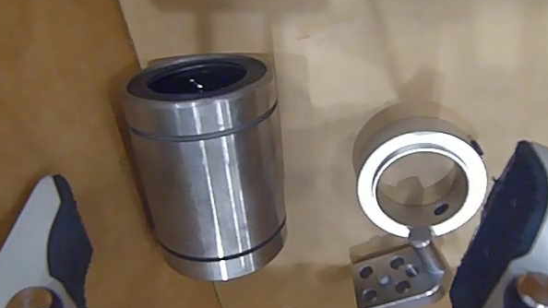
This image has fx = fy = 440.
(1) A card covers exactly one half of the image, left or right. Which half must it be if the drilled block located at x=388, y=284 is showing? Answer in JSON.
Solution: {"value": "left"}
(2) Should I advise someone starting from the drilled block located at x=388, y=284 to search to the left in the image for the steel cylinder located at x=204, y=165? Answer in JSON.
Solution: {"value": "yes"}
